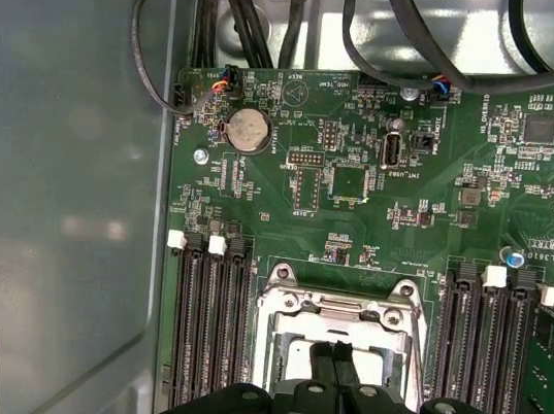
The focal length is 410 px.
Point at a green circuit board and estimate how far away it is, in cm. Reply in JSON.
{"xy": [475, 183], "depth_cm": 17.3}
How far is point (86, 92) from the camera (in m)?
0.143
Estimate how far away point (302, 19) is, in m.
0.204
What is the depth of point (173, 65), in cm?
20.4
